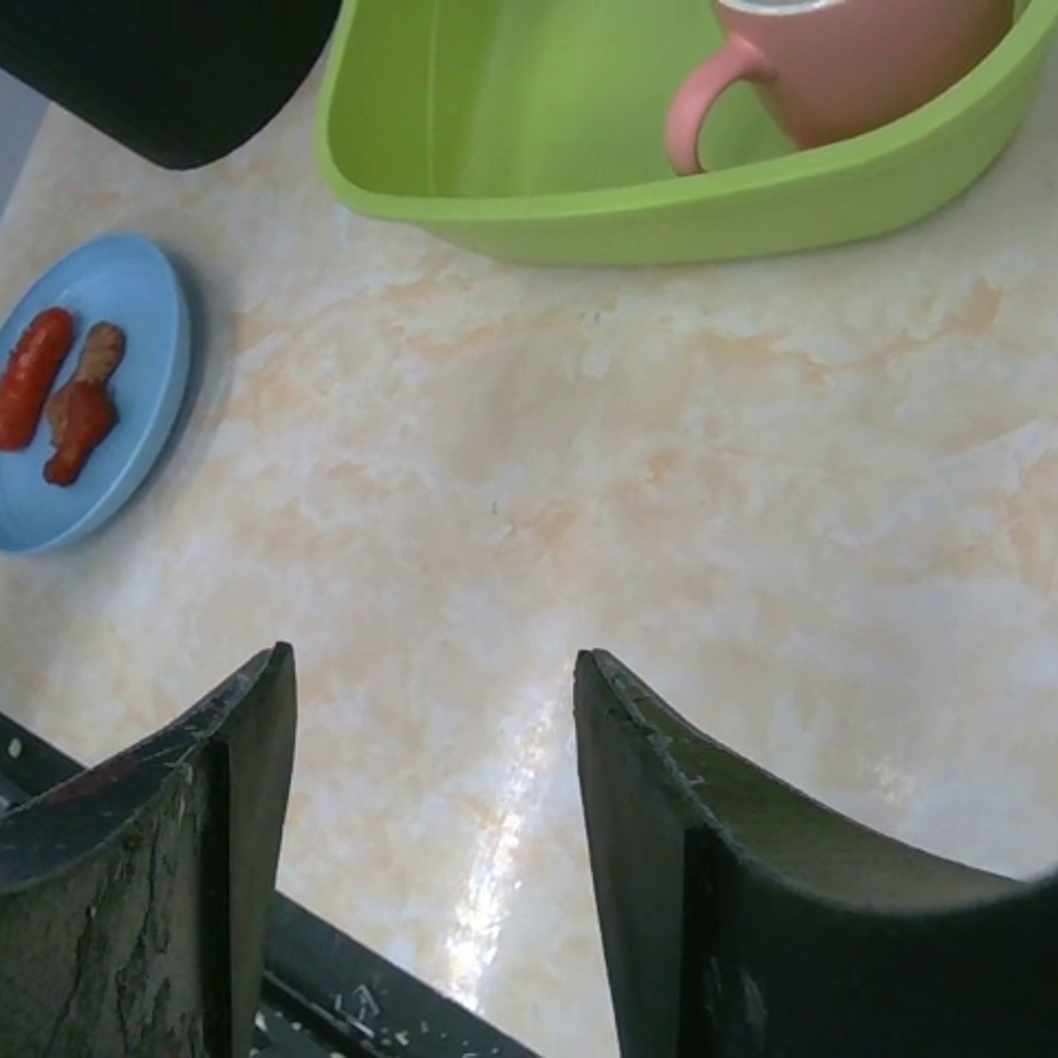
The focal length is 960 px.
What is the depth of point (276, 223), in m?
0.524
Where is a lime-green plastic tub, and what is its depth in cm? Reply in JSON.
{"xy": [494, 98], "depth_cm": 44.8}
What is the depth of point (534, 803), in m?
0.343
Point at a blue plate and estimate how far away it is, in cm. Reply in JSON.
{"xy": [111, 281], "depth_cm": 57.6}
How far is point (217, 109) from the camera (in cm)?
54.5
